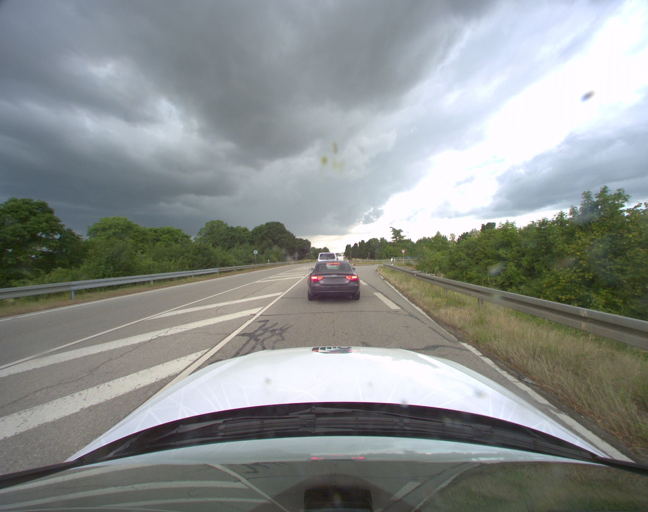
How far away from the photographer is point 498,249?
2112cm

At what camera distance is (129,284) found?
1342 cm

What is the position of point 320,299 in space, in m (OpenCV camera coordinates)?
(-0.27, 1.51, 8.30)

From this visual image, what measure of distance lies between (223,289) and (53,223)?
99.1ft

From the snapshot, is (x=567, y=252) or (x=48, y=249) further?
(x=48, y=249)

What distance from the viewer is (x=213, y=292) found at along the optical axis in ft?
35.2

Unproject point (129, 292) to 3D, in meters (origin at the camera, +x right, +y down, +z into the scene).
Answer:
(-8.89, 1.69, 10.81)

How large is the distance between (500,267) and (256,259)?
91.3 feet

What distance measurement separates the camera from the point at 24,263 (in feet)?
88.7

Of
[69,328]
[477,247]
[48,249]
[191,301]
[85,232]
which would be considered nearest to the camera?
[69,328]

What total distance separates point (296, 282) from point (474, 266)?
1809cm

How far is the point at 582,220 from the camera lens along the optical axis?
553 inches

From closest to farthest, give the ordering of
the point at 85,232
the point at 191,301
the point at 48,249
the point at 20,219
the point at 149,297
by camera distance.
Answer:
1. the point at 191,301
2. the point at 149,297
3. the point at 20,219
4. the point at 48,249
5. the point at 85,232

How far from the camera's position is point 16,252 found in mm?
24750

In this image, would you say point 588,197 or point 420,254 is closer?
point 588,197

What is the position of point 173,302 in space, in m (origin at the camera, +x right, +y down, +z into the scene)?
(-5.39, 1.65, 8.44)

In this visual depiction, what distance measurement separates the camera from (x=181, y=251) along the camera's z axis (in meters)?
19.9

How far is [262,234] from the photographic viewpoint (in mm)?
69923

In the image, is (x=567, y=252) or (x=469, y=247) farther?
(x=469, y=247)

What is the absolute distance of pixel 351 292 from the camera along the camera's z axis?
7.68 m

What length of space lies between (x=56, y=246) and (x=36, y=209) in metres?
4.80

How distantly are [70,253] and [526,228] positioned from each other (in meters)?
47.5

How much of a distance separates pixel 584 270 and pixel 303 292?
1545 cm
